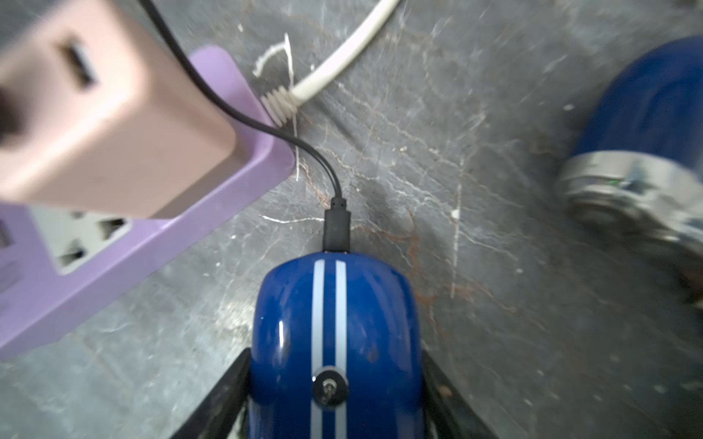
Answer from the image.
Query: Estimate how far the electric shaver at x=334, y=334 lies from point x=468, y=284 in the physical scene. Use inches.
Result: About 2.9 inches
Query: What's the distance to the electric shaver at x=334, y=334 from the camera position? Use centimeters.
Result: About 7.1 centimeters
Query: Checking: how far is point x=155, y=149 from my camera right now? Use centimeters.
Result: About 6.1 centimeters
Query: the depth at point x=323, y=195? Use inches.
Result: About 4.6 inches
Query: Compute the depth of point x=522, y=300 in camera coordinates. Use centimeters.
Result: About 11.0 centimeters
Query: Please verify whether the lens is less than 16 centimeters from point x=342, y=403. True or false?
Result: True
